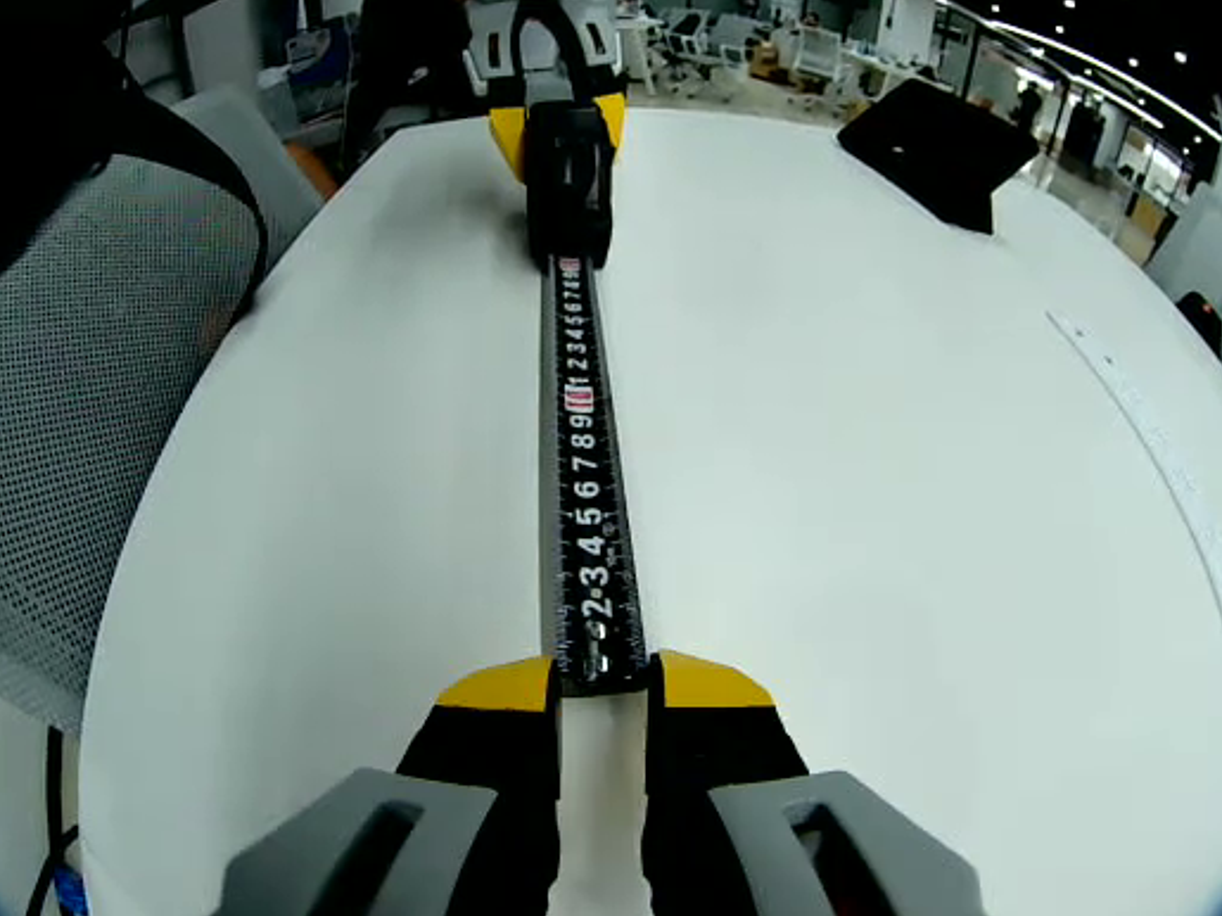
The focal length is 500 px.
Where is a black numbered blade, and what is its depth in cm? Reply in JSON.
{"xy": [596, 625], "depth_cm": 12.4}
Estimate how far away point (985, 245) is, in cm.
34.8
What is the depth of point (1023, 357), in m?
0.240
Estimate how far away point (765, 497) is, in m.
0.172
